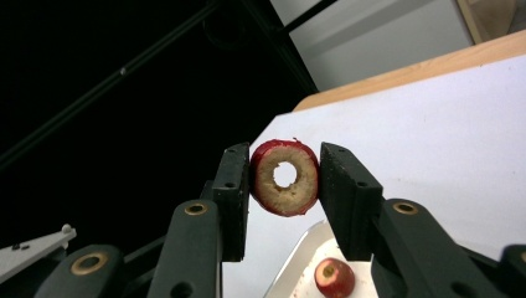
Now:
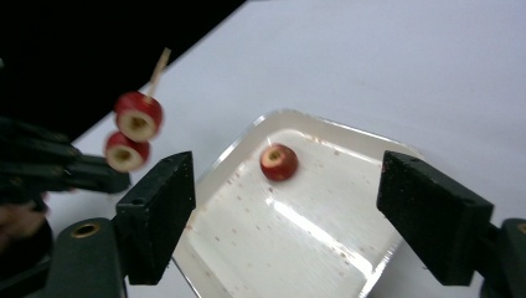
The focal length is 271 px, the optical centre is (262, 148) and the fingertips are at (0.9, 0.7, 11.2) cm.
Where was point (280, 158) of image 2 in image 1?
[335, 274]
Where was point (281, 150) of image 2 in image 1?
[334, 265]
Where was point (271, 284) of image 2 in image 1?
out of view
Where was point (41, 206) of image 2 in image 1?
out of view
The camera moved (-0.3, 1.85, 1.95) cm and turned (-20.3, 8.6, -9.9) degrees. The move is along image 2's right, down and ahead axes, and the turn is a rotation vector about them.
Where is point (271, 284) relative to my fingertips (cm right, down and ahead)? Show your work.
Same point in image 1: out of view, so can't triangulate
Depth ~ 16.3 cm
Right of the camera = (x - centre x) * depth / focal length = (271 - 262) * 16.3 / 271 = 0.5 cm
Down from the camera = (y - centre y) * depth / focal length = (284 - 148) * 16.3 / 271 = 8.2 cm
From the fingertips = (right, down, depth) - fingertips = (0.5, 8.2, 16.3) - (0.9, 0.7, 11.2) = (-0.4, 7.5, 5.1) cm
If I closed now, would that point be between the fingertips? no
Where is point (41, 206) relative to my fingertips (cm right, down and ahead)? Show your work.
Same point in image 1: out of view, so can't triangulate
Depth ~ 23.0 cm
Right of the camera ~ -19.0 cm
Down from the camera ~ 5.0 cm
From the fingertips = (right, down, depth) - fingertips = (-19.0, 5.0, 23.0) - (0.9, 0.7, 11.2) = (-19.9, 4.3, 11.8) cm
If I closed now, would that point be between the fingertips? no
